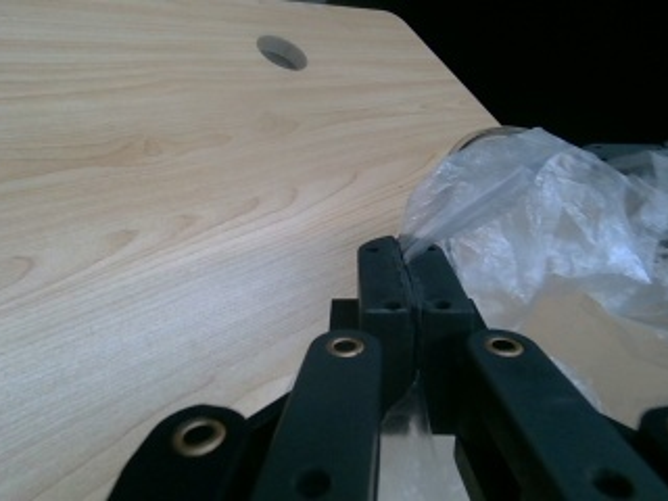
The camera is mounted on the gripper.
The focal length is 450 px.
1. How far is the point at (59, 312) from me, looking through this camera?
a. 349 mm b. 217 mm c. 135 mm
b
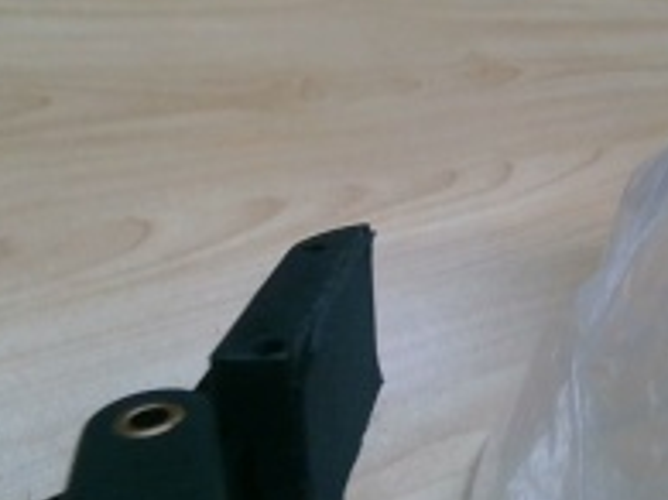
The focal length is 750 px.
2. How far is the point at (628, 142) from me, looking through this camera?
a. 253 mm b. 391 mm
b
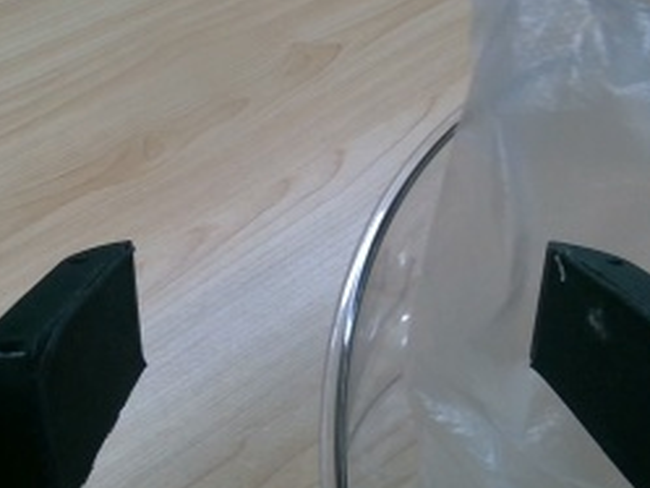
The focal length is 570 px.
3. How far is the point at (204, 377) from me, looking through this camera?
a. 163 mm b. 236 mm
b
